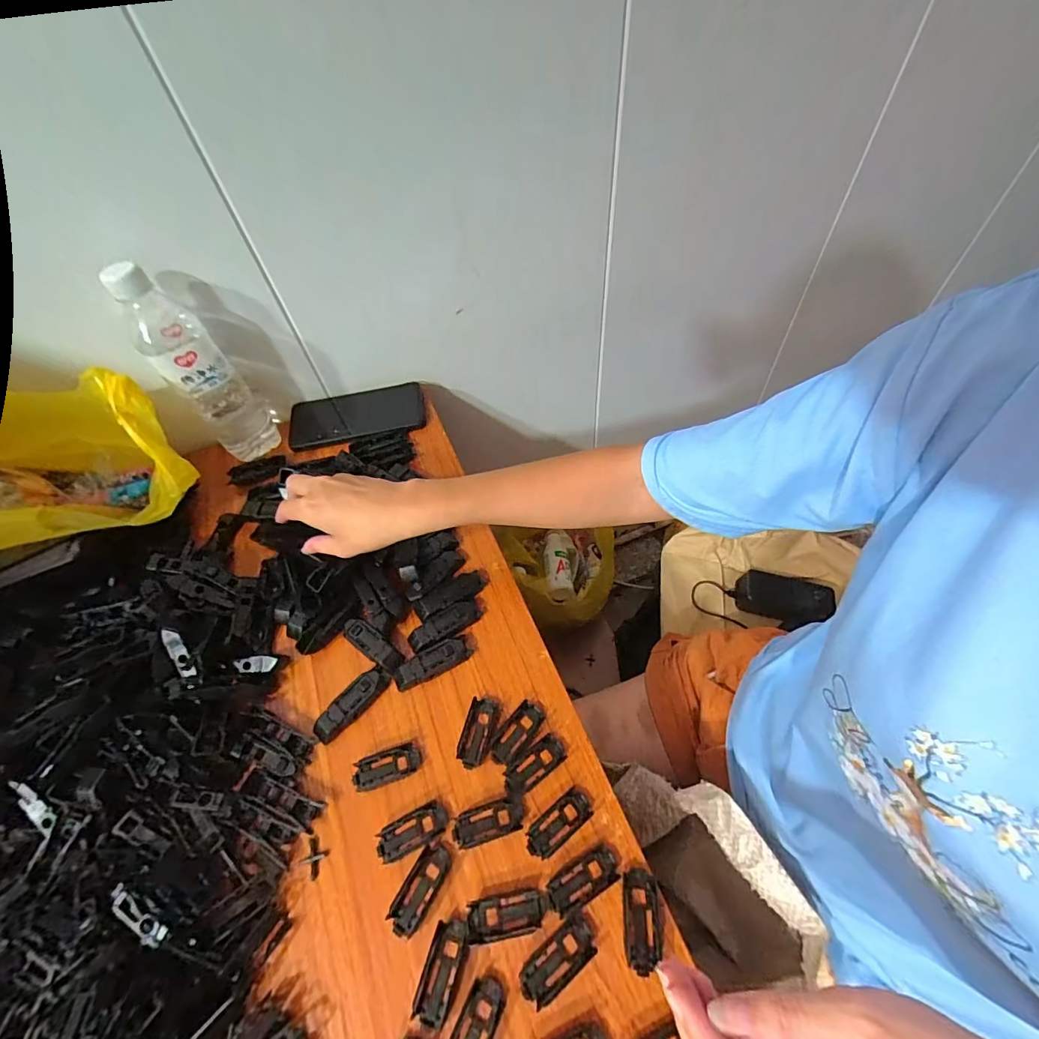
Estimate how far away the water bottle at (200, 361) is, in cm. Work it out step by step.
Edge pixels: (109, 264), (266, 455)
Physical size ~ 25.9 cm
Apparent size = sqrt((266 - 109)**2 + (455 - 264)**2) = 247 px
Focal length ~ 450 px
Distance from the camera = focal length * physical size / apparent size = 450 * 25.9 / 247 = 47.2 cm
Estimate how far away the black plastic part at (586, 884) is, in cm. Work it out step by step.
Edge pixels: (548, 904), (617, 856)
Physical size ~ 5.6 cm
Apparent size = sqrt((617 - 548)**2 + (904 - 856)**2) = 84 px
Distance from the camera = focal length * physical size / apparent size = 450 * 5.6 / 84 = 30.0 cm
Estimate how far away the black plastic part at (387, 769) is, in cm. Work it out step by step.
Edge pixels: (351, 780), (422, 753)
Physical size ~ 5.7 cm
Apparent size = sqrt((422 - 351)**2 + (780 - 753)**2) = 76 px
Distance from the camera = focal length * physical size / apparent size = 450 * 5.7 / 76 = 33.8 cm
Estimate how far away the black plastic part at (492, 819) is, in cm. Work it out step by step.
Edge pixels: (452, 835), (524, 809)
Physical size ~ 5.4 cm
Apparent size = sqrt((524 - 452)**2 + (835 - 809)**2) = 77 px
Distance from the camera = focal length * physical size / apparent size = 450 * 5.4 / 77 = 31.6 cm
